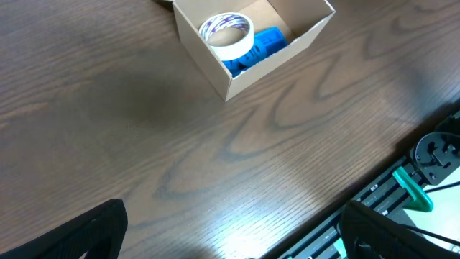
Someone sees this photo directly on a screen. Which half, left or right, should they look at to find the part of the box at (300, 16)?
Right
Were the photo reflected across its horizontal midline, where would the box at (300, 16) end up, right or left?
Right
